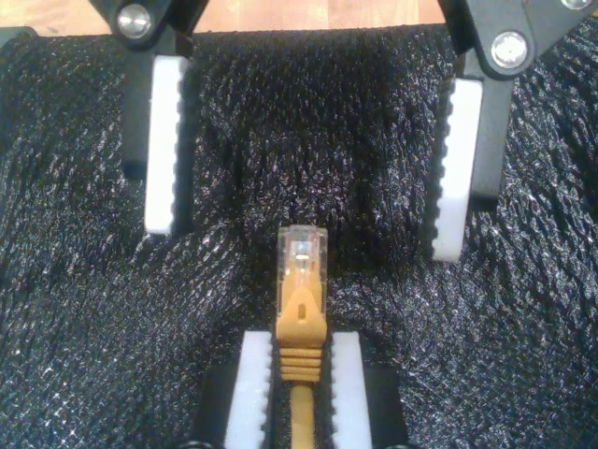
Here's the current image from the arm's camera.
Input: depth of pixel column 323, row 158
(a) 20 cm (b) 42 cm
Output: b
Input: camera to pixel column 257, row 170 distance pls
(a) 42 cm (b) 60 cm (c) 87 cm
Output: a
Input: Could you estimate how far pixel column 382, row 133 is from the camera?
(a) 97 cm (b) 42 cm (c) 147 cm (d) 64 cm
Output: b
